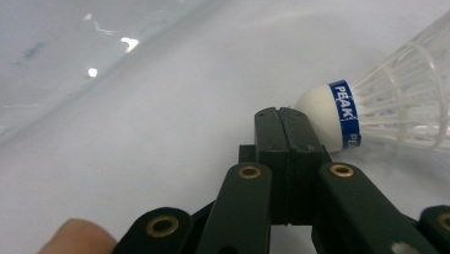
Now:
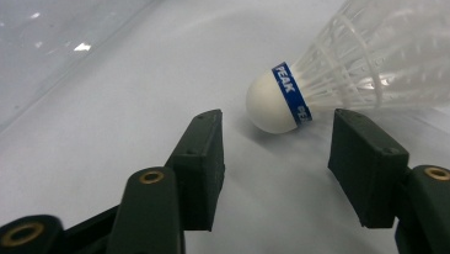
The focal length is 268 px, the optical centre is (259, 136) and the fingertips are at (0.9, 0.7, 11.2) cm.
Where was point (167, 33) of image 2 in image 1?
[245, 25]
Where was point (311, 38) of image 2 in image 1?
[383, 60]
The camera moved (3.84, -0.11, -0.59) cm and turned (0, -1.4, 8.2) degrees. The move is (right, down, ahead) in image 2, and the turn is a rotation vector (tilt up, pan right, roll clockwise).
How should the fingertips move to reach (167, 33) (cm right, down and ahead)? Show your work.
Same point in image 1: (245, 25)
Lens distortion: small
Corrected for the turn = (245, 25) rotated by (0, 1.4, -8.2) degrees = (236, 28)
Shift in x = 236 − 167 = 69 px
Pixels from centre = 236 − 259 = -23 px
Depth = (focal length × move right − pixels from centre × move ahead) / shift = (268 × 3.84 − (-23) × (-0.59)) / 69 = (1029.12 − 13.57) / 69 = 1015.55 / 69 = 14.7 cm
Right of the camera = (x − centre x) × depth / focal length = (167 − 259) × 14.7 / 268 = -5.0 cm
Down from the camera = (y − centre y) × depth / focal length = (33 − 136) × 14.7 / 268 = -5.6 cm
From the fingertips = (right, down, depth) − fingertips = (-5.0, -5.6, 14.7) − (0.9, 0.7, 11.2) = (-5.9, -6.3, 3.5) cm
Between the fingers? no
